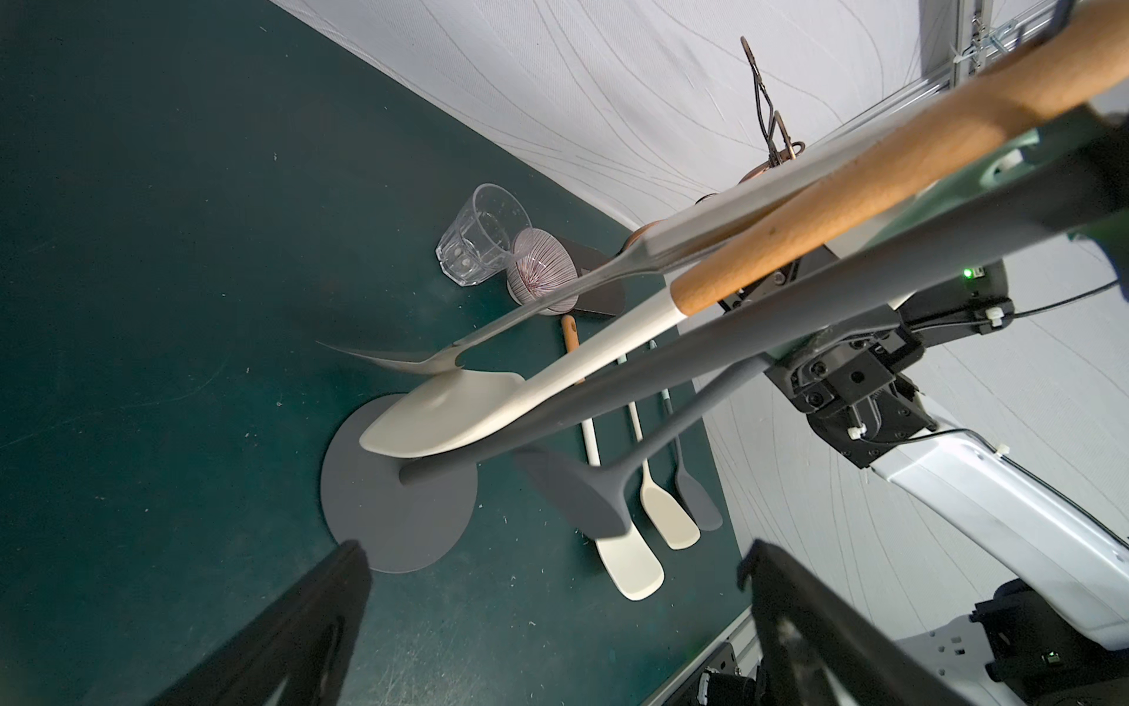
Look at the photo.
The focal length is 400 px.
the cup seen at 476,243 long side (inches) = 4
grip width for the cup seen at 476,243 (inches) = 3
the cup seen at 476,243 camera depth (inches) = 16
